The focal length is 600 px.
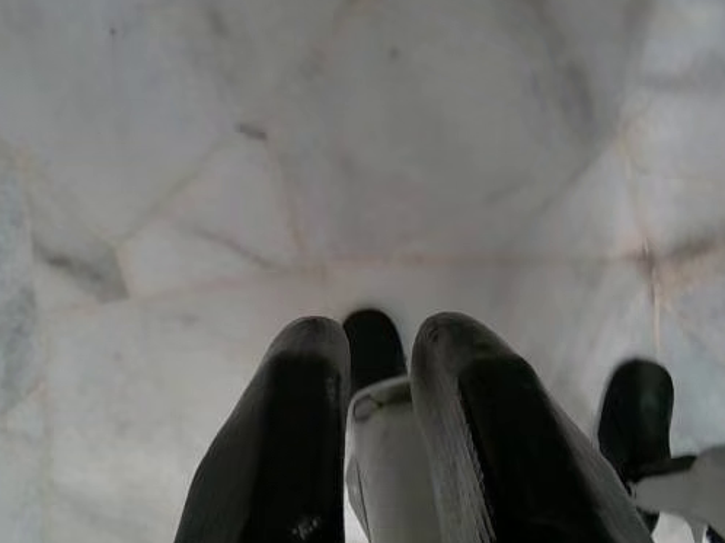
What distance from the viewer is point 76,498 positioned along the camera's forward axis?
0.639 metres

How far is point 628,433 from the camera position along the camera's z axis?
0.641 meters

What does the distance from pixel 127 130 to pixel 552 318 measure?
20.57 inches

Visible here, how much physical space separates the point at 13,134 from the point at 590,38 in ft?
2.176

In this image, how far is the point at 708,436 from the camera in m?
0.672

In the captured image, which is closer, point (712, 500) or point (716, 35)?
point (712, 500)

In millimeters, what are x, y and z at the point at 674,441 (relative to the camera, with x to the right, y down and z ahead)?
(351, 193, 670)

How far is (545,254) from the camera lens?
0.672m

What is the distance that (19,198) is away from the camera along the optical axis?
653 mm

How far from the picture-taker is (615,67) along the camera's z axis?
0.689 m

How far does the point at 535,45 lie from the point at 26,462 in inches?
29.15

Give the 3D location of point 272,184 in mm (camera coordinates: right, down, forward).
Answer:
(-101, -97, 663)

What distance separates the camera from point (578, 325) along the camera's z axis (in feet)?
2.200

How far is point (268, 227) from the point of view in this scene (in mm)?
660

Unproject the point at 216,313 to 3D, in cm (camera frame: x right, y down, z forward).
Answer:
(-16.4, 4.8, 65.4)

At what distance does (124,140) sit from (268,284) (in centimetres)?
23.0

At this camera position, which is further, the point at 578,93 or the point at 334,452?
the point at 578,93

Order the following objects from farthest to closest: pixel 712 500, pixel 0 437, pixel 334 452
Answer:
pixel 0 437
pixel 712 500
pixel 334 452

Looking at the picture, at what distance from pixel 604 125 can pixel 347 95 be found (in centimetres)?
29.3

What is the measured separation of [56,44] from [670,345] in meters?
0.775

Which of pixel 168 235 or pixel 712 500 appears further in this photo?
pixel 168 235

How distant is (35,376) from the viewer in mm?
643

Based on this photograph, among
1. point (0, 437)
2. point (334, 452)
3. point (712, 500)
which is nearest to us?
point (334, 452)
